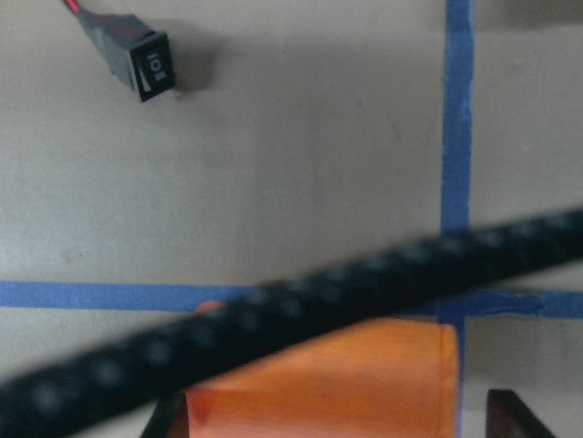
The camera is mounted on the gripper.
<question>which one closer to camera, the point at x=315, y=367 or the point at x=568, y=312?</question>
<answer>the point at x=315, y=367</answer>
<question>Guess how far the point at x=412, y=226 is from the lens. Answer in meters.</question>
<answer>0.178 meters</answer>
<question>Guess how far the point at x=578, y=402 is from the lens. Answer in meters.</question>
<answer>0.176 meters</answer>
